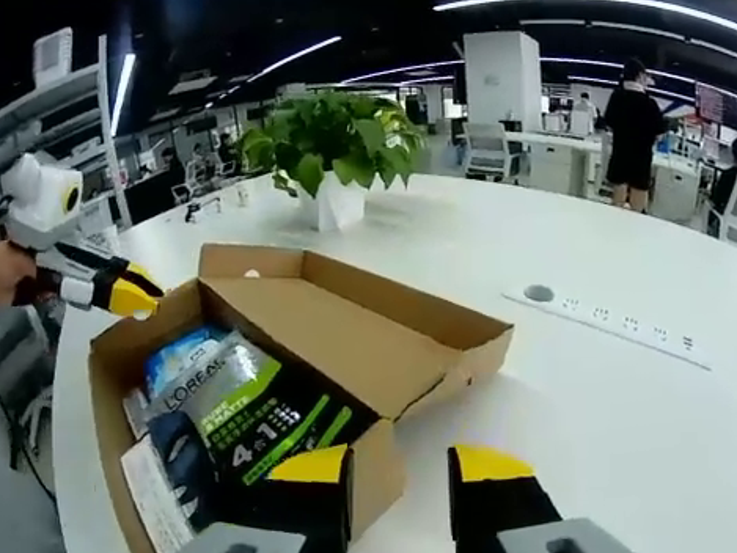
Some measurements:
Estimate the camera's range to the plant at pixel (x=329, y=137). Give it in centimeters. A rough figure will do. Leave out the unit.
57
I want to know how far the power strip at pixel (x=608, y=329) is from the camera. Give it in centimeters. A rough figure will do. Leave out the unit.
30
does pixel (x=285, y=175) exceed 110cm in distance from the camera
no
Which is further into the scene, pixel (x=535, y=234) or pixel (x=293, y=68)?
pixel (x=293, y=68)
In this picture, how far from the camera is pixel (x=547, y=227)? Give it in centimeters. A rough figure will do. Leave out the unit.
59
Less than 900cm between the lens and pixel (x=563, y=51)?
yes
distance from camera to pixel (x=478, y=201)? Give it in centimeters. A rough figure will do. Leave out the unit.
78
